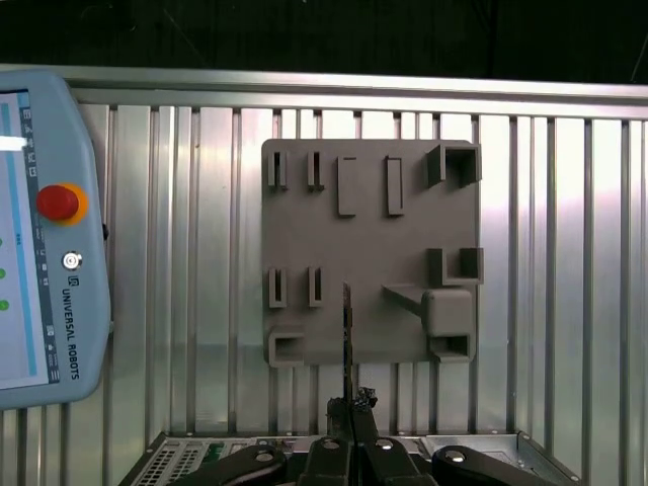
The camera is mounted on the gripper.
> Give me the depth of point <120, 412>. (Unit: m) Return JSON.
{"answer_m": 0.383}
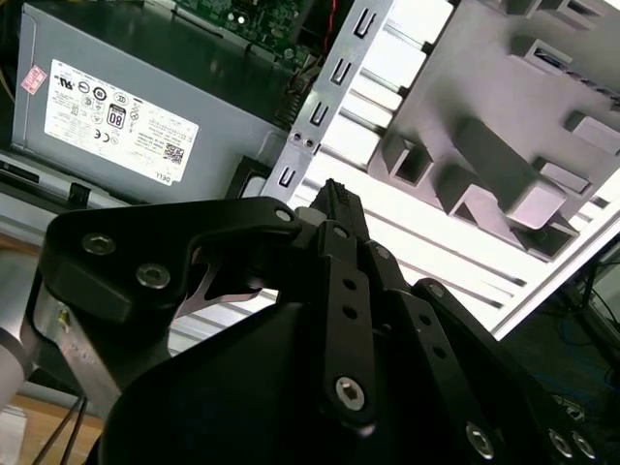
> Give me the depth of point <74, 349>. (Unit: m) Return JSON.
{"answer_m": 0.074}
